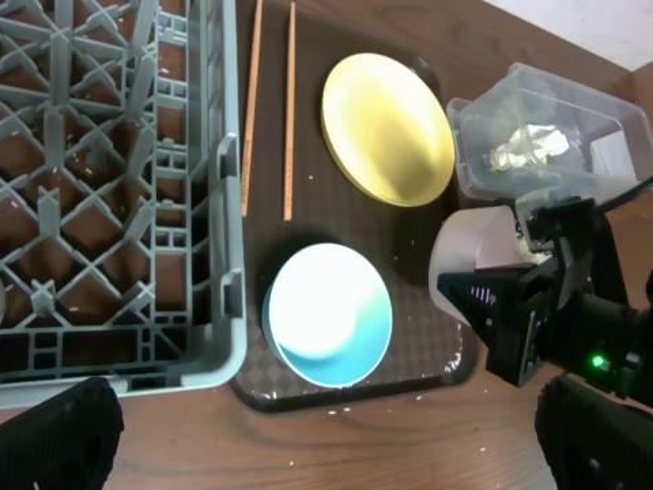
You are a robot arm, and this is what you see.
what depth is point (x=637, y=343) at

26.8 cm

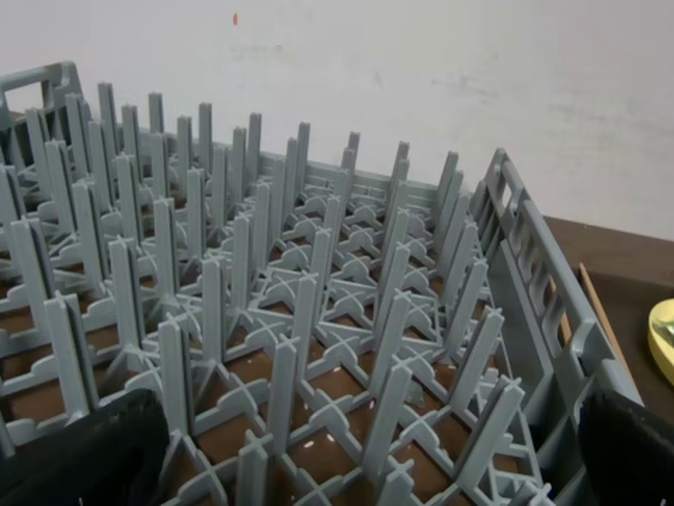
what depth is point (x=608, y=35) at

48.9 cm

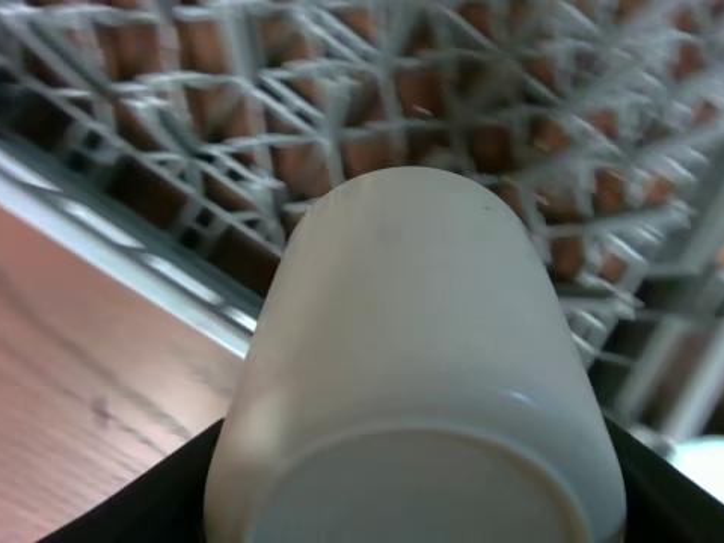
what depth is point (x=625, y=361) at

26.5 cm

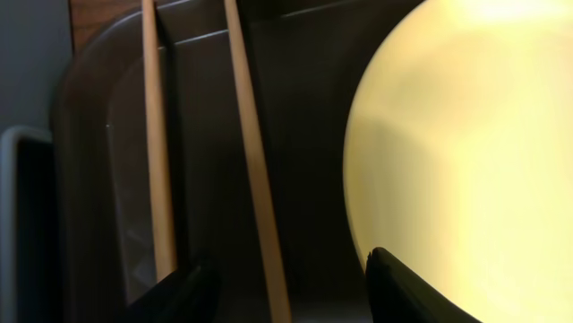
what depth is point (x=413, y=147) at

12.2 cm

